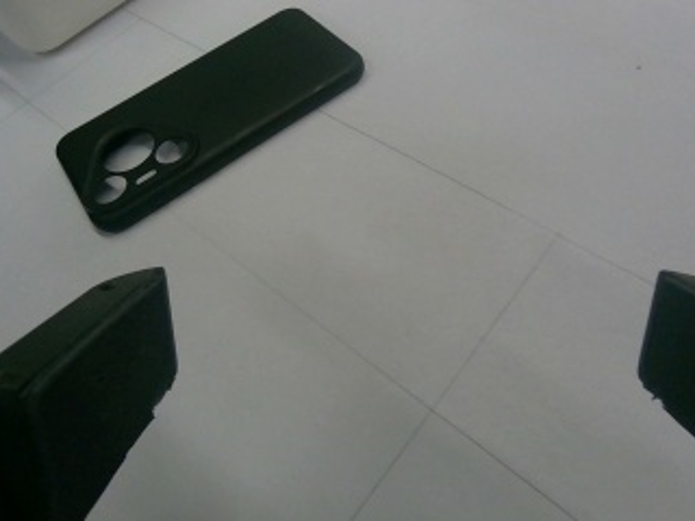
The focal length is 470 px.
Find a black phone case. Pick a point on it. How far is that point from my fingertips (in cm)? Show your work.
Where the fingertips would meet: pixel (398, 296), depth ~ 11.2 cm
Black phone case: pixel (261, 81), depth ~ 25.7 cm
Forward = object depth - fingertip depth = 25.7 - 11.2 = 14.5 cm
Right of the fingertips ~ -6.3 cm
Down from the fingertips ~ -10.7 cm
Straight-line distance = sqrt(forward**2 + right**2 + down**2) = sqrt(14.5**2 + (-6.3)**2 + (-10.7)**2) = 19.1 cm
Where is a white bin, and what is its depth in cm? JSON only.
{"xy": [38, 22], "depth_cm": 29.2}
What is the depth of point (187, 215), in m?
0.233
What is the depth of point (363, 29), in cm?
28.4
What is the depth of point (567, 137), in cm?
22.5
